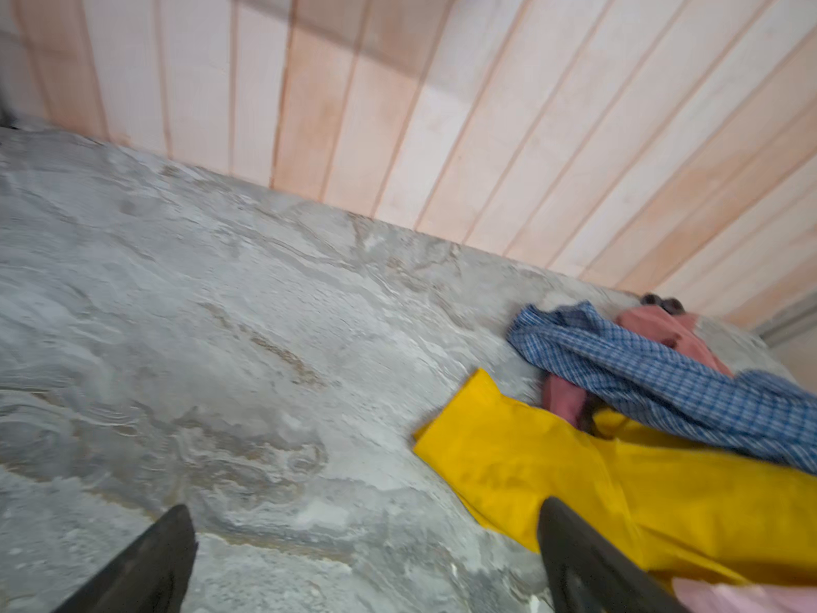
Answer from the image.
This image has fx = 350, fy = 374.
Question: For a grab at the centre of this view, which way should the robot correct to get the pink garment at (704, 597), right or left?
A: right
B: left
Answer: A

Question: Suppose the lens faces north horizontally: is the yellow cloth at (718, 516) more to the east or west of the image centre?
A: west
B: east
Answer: B

